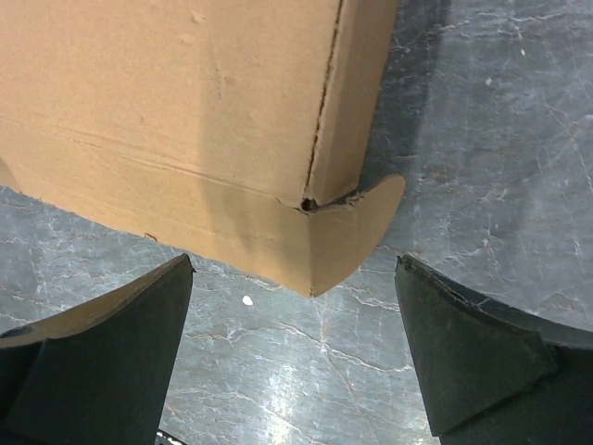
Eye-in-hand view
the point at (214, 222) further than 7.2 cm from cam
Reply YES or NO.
YES.
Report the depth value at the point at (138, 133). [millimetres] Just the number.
158
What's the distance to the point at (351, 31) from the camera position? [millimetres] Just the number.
116
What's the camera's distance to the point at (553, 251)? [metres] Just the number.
0.161
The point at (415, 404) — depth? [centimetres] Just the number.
20.5
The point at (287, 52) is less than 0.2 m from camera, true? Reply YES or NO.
YES.
